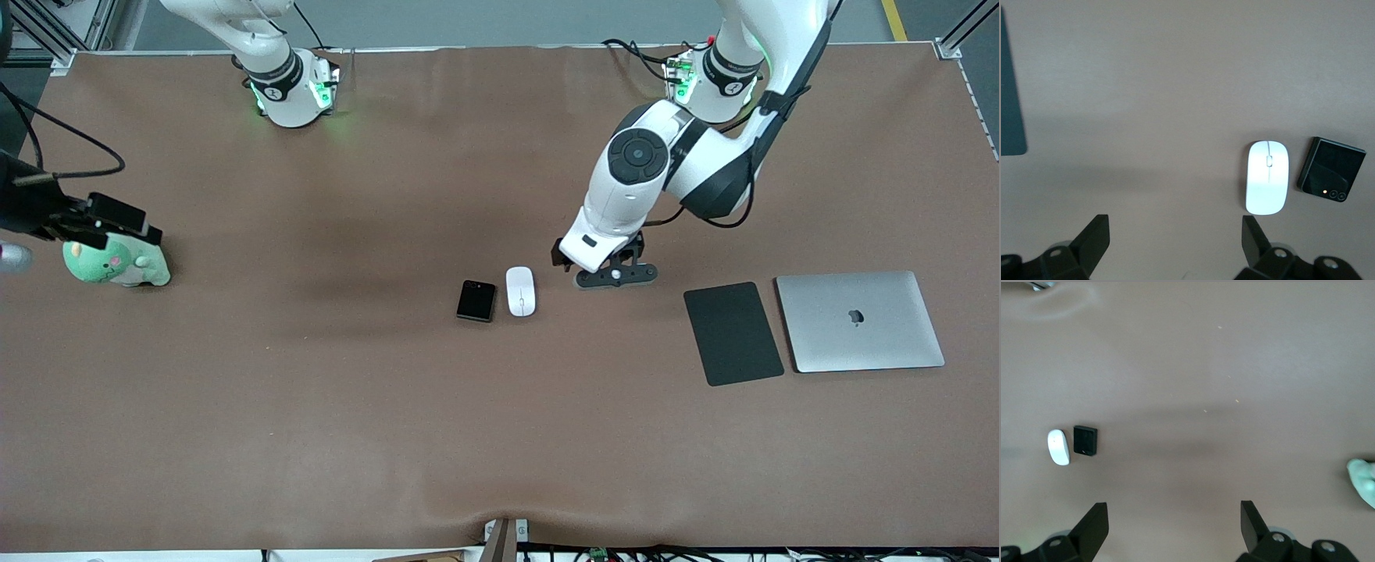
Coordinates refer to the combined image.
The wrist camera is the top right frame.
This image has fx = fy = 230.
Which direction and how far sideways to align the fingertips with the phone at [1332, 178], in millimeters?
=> 218 millimeters to the right
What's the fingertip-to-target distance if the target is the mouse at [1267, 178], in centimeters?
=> 19.2 centimeters
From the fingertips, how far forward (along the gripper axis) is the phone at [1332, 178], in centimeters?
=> 16.4 centimeters
